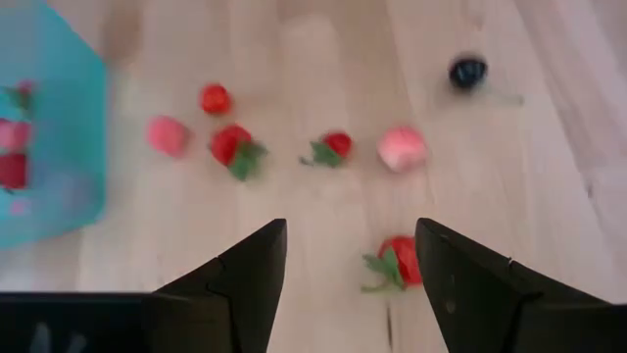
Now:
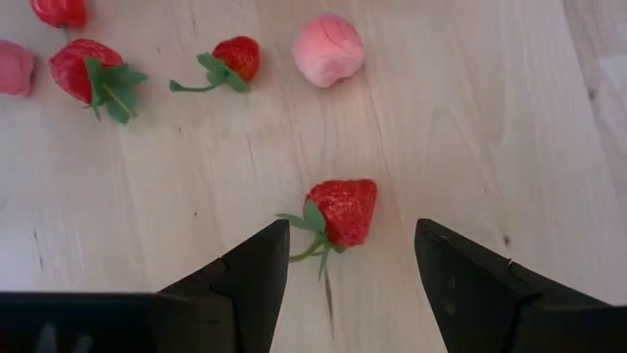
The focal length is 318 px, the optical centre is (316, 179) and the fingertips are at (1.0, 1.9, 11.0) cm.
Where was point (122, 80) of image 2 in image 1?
[252, 153]
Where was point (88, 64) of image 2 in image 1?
[238, 141]
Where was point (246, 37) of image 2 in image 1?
[344, 133]
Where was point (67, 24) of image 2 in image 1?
[216, 112]
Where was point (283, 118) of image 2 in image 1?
[362, 189]
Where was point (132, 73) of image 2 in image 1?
[260, 148]
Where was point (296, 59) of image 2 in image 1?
[380, 151]
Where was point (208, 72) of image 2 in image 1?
[315, 153]
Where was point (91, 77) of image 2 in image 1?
[236, 149]
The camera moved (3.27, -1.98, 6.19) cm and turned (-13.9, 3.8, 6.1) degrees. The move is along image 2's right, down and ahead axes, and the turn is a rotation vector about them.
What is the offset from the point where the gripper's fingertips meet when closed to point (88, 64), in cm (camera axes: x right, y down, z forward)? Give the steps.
Match in image 1: (238, 141)
Lens distortion: small
Without the rotation = (238, 141) rotated by (13.9, -3.8, -6.1) degrees = (202, 68)
Parallax in x = 202 - 88 = 114 px
Pixels from centre = 202 - 316 = -114 px
Depth = (focal length * move right - pixels from centre * move ahead) / parallax = (318 * 3.27 - (-114) * 6.19) / 114 = (1039.86 - (-705.66)) / 114 = 1745.52 / 114 = 15.3 cm
Right of the camera ≈ -11.1 cm
Down from the camera ≈ -5.7 cm
Offset = (right, down, depth) - fingertips = (-11.1, -5.7, 15.3) - (1.0, 1.9, 11.0) = (-12.1, -7.6, 4.3) cm
Between the fingers? no
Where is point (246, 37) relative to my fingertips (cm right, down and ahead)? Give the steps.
Match in image 1: (344, 133)
Lens distortion: small
Without the rotation = (344, 133) rotated by (13.9, -3.8, -6.1) degrees = (314, 48)
Parallax in x = 314 - 246 = 68 px
Pixels from centre = 314 - 316 = -2 px
Depth = (focal length * move right - pixels from centre * move ahead) / parallax = (318 * 3.27 - (-2) * 6.19) / 68 = (1039.86 - (-12.38)) / 68 = 1052.24 / 68 = 15.5 cm
Right of the camera = (x - centre x) * depth / focal length = (246 - 316) * 15.5 / 318 = -3.4 cm
Down from the camera = (y - centre y) * depth / focal length = (37 - 179) * 15.5 / 318 = -6.9 cm
Offset = (right, down, depth) - fingertips = (-3.4, -6.9, 15.5) - (1.0, 1.9, 11.0) = (-4.4, -8.8, 4.5) cm
Between the fingers? no
